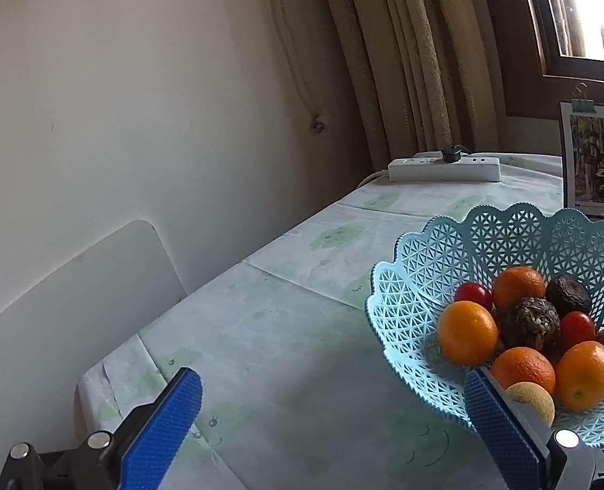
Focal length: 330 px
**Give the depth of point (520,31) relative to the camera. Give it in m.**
0.549m.

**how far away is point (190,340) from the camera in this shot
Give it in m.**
0.283m.

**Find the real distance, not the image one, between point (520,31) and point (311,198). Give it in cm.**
72.1cm.

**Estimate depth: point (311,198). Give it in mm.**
835mm.

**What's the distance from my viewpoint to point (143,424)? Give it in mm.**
72mm.

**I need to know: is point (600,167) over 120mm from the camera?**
Yes.

